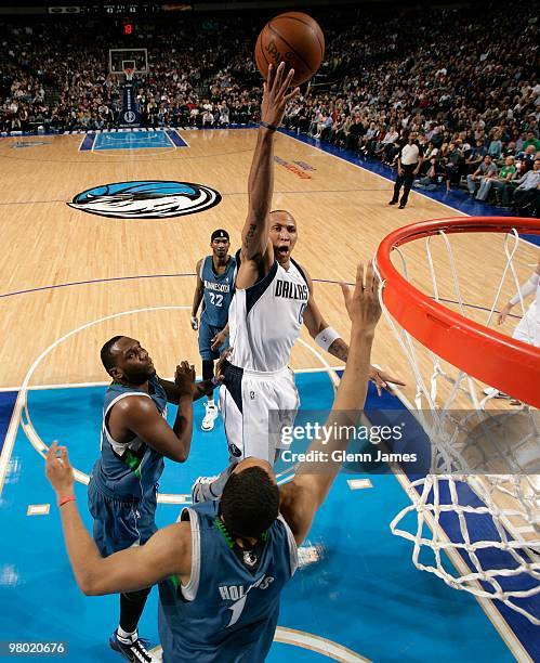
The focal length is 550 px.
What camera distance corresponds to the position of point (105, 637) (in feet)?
9.32

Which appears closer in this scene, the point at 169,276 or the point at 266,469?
the point at 266,469

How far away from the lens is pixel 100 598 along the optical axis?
3.09 m

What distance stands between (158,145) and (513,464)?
17561 millimetres

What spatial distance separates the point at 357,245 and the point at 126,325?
4.32 m

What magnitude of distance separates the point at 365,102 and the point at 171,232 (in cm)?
1593

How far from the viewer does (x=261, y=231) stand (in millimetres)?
2371

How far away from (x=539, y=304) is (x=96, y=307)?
15.6 ft

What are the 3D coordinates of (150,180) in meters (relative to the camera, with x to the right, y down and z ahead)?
(-2.78, -3.53, 12.84)

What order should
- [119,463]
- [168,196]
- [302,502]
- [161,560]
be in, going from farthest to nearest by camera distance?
[168,196]
[119,463]
[302,502]
[161,560]

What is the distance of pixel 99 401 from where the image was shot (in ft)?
15.8

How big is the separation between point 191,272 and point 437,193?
7.26 m

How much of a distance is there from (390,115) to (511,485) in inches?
682

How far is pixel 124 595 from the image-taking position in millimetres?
2537

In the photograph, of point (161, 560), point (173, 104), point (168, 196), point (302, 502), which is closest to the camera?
point (161, 560)

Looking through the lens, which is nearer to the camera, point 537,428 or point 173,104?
point 537,428

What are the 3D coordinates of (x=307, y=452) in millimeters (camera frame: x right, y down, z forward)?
(121, 385, 1752)

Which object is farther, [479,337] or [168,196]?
[168,196]

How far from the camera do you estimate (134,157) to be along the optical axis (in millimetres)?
15805

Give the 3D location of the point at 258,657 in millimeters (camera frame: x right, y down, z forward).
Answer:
(-36, 984, 1661)

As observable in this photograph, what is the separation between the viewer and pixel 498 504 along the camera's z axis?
3.50 metres

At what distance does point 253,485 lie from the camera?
1447mm

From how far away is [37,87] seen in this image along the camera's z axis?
26.4 m
